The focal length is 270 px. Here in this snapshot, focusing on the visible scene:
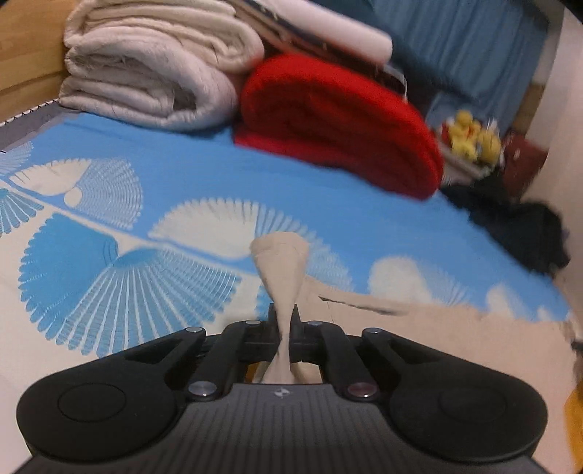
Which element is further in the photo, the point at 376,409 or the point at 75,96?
the point at 75,96

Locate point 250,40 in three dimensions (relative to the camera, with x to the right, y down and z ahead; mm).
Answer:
(-71, -445, 476)

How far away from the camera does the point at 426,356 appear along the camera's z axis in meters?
0.073

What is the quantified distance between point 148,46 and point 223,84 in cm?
20.1

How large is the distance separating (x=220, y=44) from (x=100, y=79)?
31.5 centimetres

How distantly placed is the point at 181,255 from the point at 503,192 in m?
1.188

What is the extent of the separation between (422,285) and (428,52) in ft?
5.700

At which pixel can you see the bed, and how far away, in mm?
(204, 160), 468 mm

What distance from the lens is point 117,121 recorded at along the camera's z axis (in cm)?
50.3

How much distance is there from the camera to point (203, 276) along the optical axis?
0.908 feet

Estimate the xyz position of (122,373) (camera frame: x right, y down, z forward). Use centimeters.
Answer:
(-4.3, 3.5, 5.9)

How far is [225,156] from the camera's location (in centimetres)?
50.6

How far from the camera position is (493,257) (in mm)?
611

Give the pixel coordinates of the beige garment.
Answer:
(455, 328)

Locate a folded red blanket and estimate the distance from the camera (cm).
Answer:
[339,127], 53.6 cm

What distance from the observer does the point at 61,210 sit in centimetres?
26.7

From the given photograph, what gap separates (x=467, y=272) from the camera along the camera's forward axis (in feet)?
1.577

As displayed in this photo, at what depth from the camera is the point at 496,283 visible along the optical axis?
497mm

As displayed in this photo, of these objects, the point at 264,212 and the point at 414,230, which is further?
the point at 414,230

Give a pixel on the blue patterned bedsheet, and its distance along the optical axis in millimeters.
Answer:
(183, 174), 415 millimeters

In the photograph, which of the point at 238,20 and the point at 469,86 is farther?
the point at 469,86
